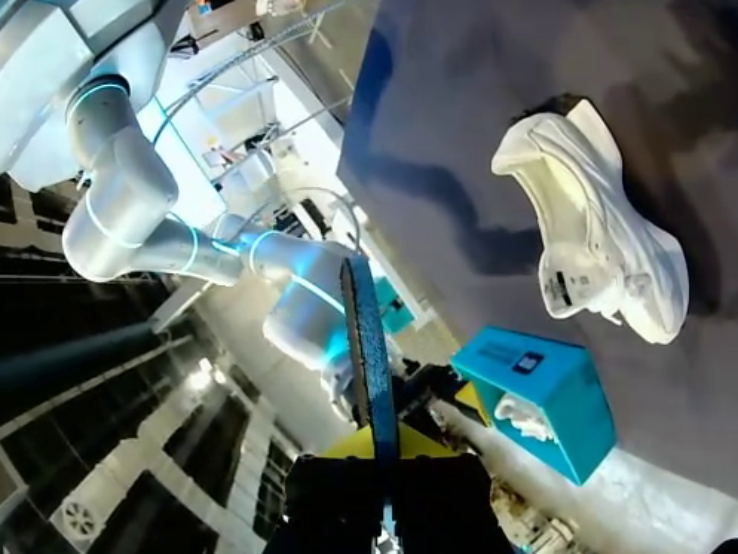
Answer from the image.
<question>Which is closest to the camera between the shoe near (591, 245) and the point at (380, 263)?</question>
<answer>The shoe near (591, 245)</answer>
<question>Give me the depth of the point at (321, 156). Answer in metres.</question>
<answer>3.13m</answer>
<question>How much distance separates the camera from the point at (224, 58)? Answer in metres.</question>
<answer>2.52m</answer>
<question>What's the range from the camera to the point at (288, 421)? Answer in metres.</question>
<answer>7.62m</answer>
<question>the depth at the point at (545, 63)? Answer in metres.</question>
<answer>0.23m</answer>
